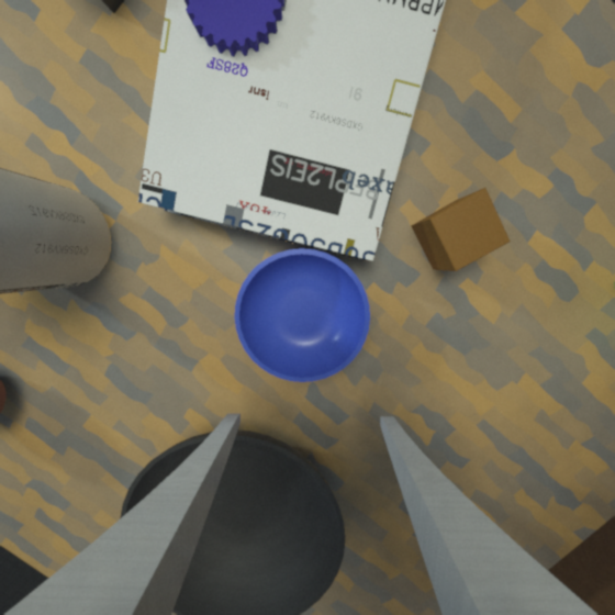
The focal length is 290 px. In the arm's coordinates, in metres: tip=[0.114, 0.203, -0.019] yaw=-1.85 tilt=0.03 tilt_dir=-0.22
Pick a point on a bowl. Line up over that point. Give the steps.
Bowl: at (302, 315)
Going straight down, the gripper lands at: (311, 370)
Error right in the picture: about -0.007 m
Error up in the picture: about 0.042 m
Picture right, in the arm's axes = (cos(yaw), sin(yaw)) = (cos(-1.85), sin(-1.85)) = (-0.276, -0.961)
Picture up, in the arm's axes = (-sin(yaw), cos(yaw)) = (0.961, -0.276)
Move = error right * picture right + error up * picture up = -0.007 * (-0.276, -0.961) + 0.042 * (0.961, -0.276) = (0.042, -0.005) m
Target = tip + move = (0.114, 0.203) + (0.042, -0.005) = (0.156, 0.198) m
Length of the move = sqrt(0.042^2 + (-0.005)^2) = 0.042 m
Already lined up (within 0.02 m)? 0.042 >= 0.02, so no
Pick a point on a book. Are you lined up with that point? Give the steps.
Book: at (290, 121)
Going straight down, the gripper lands at: (311, 370)
Error right in the picture: about -0.013 m
Error up in the picture: about 0.154 m
Picture right, in the arm's axes = (cos(yaw), sin(yaw)) = (cos(-1.85), sin(-1.85)) = (-0.276, -0.961)
Picture up, in the arm's axes = (-sin(yaw), cos(yaw)) = (0.961, -0.276)
Move = error right * picture right + error up * picture up = -0.013 * (-0.276, -0.961) + 0.154 * (0.961, -0.276) = (0.152, -0.030) m
Target = tip + move = (0.114, 0.203) + (0.152, -0.030) = (0.266, 0.173) m
Length of the move = sqrt(0.152^2 + (-0.030)^2) = 0.155 m
Lined up (within 0.02 m)? 0.155 >= 0.02, so no
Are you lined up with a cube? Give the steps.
Cube: at (461, 232)
Going straight down, the gripper lands at: (311, 370)
Error right in the picture: about 0.084 m
Error up in the picture: about 0.096 m
Picture right, in the arm's axes = (cos(yaw), sin(yaw)) = (cos(-1.85), sin(-1.85)) = (-0.276, -0.961)
Picture up, in the arm's axes = (-sin(yaw), cos(yaw)) = (0.961, -0.276)
Move = error right * picture right + error up * picture up = 0.084 * (-0.276, -0.961) + 0.096 * (0.961, -0.276) = (0.069, -0.107) m
Target = tip + move = (0.114, 0.203) + (0.069, -0.107) = (0.183, 0.096) m
Length of the move = sqrt(0.069^2 + (-0.107)^2) = 0.127 m
Lined up (within 0.02 m)? 0.127 >= 0.02, so no
